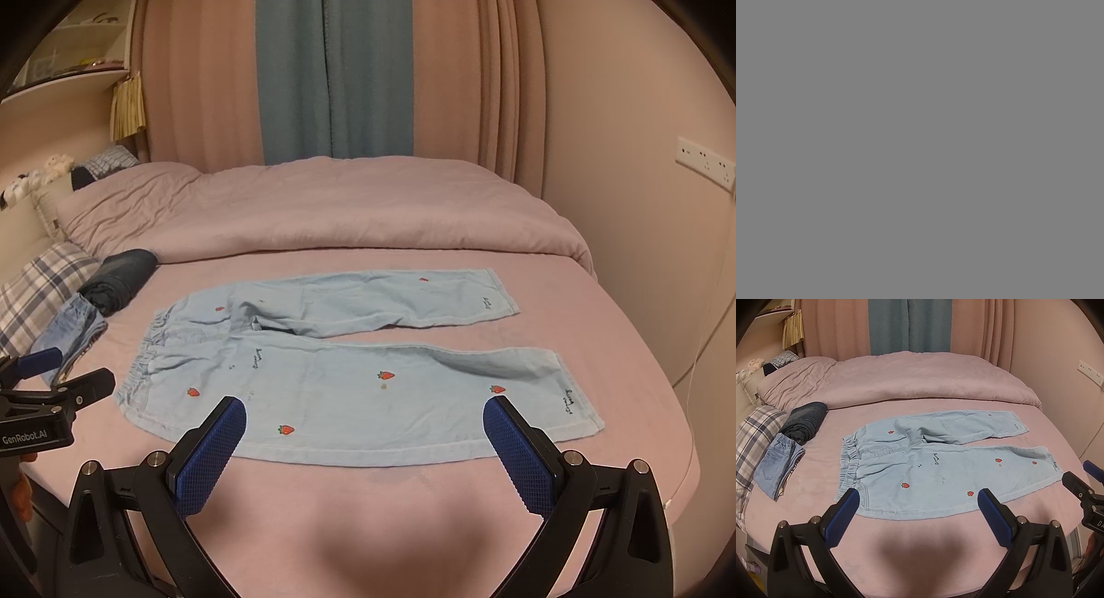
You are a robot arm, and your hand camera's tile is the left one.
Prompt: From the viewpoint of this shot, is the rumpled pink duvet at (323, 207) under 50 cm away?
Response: no

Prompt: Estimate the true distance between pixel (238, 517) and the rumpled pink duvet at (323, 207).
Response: Straight line: 68.0 cm.

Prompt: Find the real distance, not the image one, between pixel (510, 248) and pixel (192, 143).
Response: I get 161.9 cm.

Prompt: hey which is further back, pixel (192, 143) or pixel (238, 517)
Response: Probably pixel (192, 143).

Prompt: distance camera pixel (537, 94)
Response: Roughly 92.3 cm.

